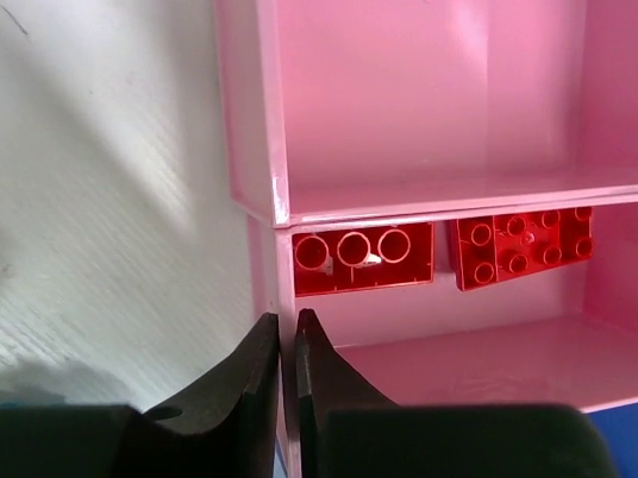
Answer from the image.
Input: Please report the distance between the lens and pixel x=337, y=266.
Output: roughly 17.0 centimeters
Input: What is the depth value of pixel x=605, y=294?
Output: roughly 22.1 centimeters
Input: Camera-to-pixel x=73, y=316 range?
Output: roughly 17.1 centimeters
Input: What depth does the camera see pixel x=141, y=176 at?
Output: roughly 17.1 centimeters
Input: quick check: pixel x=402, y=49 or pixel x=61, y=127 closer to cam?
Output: pixel x=61, y=127
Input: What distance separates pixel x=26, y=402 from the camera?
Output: roughly 17.0 centimeters
